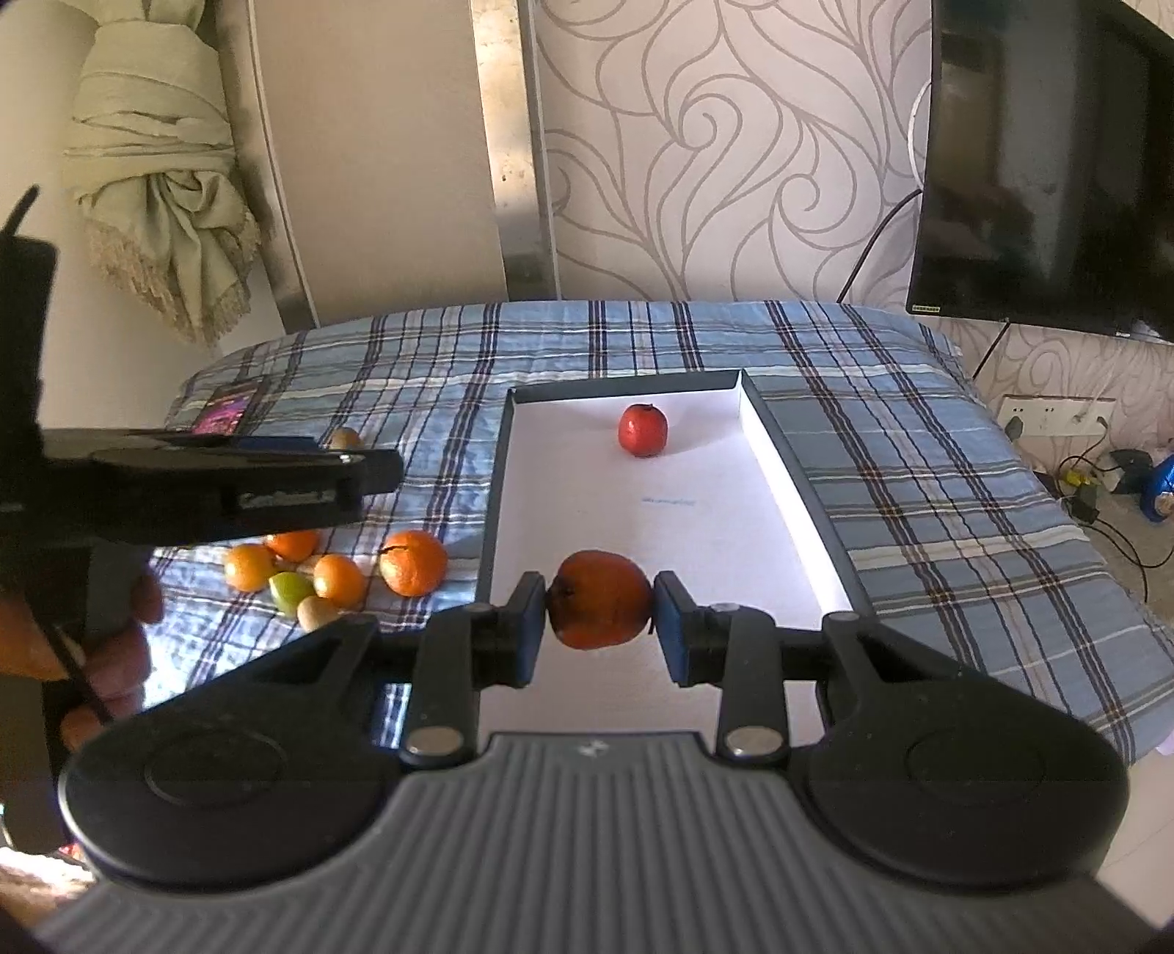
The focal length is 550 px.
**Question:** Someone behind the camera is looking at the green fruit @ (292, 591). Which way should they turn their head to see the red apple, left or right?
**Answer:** right

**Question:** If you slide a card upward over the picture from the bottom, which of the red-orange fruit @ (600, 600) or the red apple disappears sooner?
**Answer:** the red-orange fruit

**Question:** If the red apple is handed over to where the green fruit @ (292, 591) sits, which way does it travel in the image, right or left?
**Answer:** left

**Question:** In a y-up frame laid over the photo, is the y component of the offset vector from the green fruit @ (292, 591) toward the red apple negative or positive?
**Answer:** positive

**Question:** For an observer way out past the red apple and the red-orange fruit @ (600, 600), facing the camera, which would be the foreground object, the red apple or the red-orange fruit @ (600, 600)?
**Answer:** the red apple

